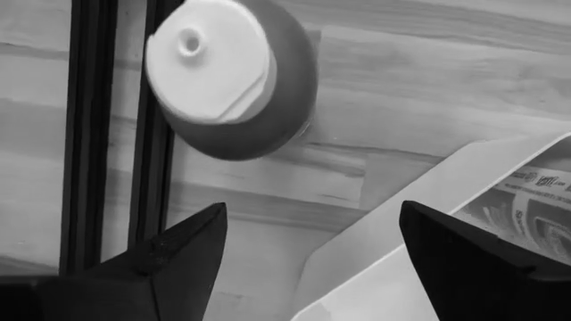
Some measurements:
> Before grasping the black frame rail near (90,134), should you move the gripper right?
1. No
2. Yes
1
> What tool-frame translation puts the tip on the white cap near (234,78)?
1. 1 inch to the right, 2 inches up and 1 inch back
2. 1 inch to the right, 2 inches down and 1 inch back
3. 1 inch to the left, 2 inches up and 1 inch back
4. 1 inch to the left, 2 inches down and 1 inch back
3
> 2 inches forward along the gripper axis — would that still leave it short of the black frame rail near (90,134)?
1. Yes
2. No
1
